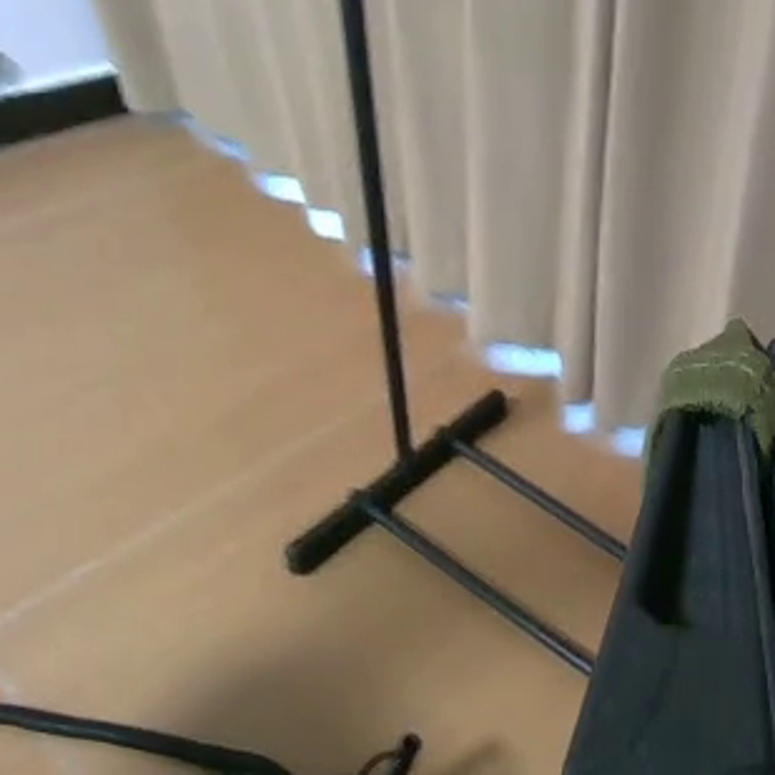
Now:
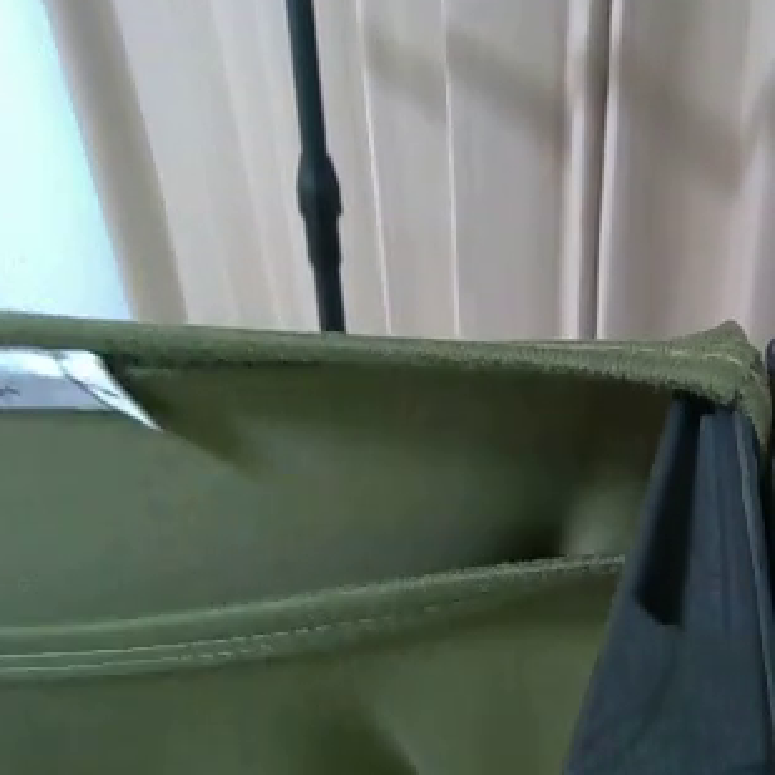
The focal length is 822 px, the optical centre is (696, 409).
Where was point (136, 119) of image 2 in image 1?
out of view
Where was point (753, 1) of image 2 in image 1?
out of view
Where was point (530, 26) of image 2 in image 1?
out of view
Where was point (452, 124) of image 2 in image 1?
out of view
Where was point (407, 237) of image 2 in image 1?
out of view
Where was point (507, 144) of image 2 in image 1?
out of view
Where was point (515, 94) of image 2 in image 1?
out of view
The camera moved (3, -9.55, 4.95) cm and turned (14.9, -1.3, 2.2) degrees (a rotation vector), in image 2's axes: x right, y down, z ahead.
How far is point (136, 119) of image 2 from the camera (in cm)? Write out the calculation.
Same point in image 1: out of view, so can't triangulate
Depth ≈ 106.0 cm
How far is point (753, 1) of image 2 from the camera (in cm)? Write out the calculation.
Same point in image 1: out of view, so can't triangulate
Depth ≈ 64.4 cm
